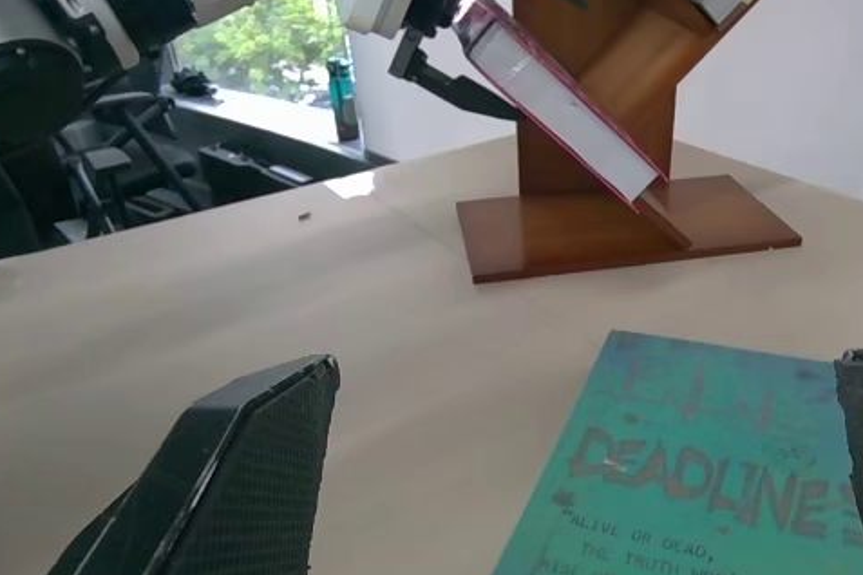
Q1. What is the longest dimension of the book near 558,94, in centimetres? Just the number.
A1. 16.1

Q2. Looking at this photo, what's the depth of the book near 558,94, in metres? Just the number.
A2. 0.417

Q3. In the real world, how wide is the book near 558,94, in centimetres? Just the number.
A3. 3.3

